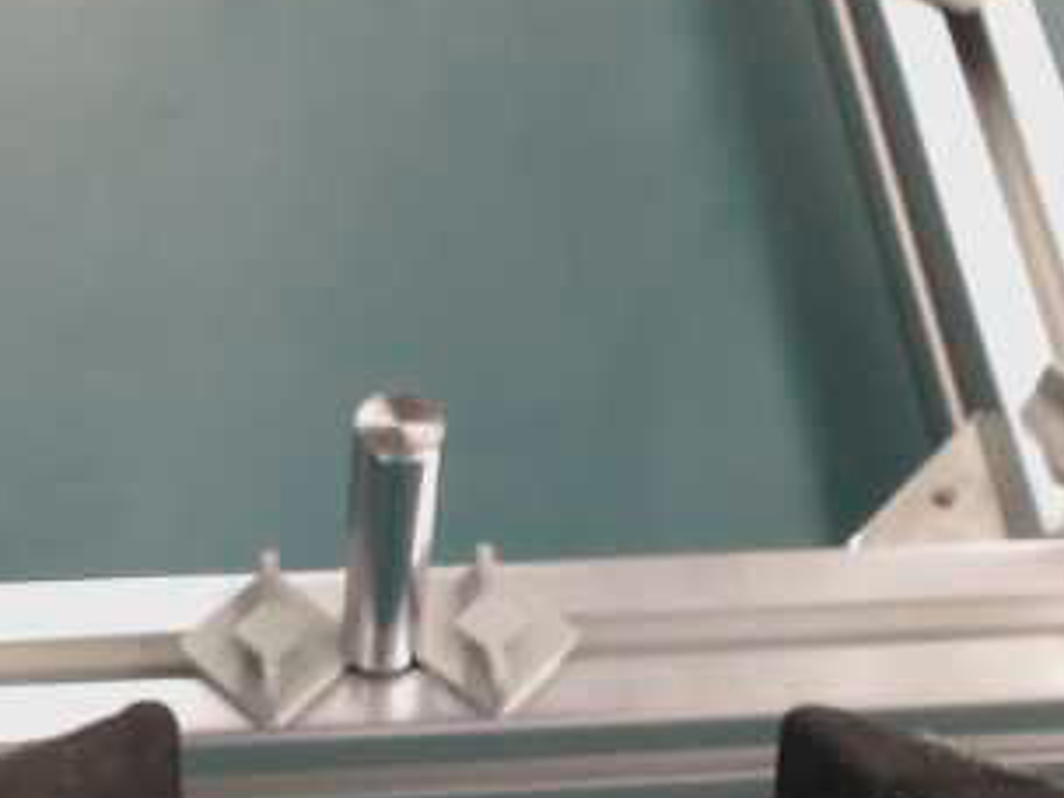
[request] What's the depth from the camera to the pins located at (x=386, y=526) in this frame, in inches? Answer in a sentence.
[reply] The distance between the lens and the pins located at (x=386, y=526) is 11.8 inches.
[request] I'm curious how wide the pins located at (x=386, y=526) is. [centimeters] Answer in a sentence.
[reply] The true width of the pins located at (x=386, y=526) is 1.1 centimeters.
